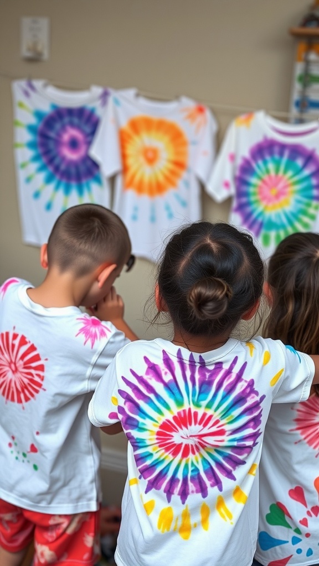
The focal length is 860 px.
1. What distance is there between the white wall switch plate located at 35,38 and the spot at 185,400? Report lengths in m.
1.343 meters.
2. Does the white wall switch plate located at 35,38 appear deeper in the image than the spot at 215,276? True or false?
True.
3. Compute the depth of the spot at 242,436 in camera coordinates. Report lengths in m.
1.258 meters.
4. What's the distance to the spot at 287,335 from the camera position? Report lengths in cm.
141.0 centimeters.
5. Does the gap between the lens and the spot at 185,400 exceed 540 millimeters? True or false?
True.
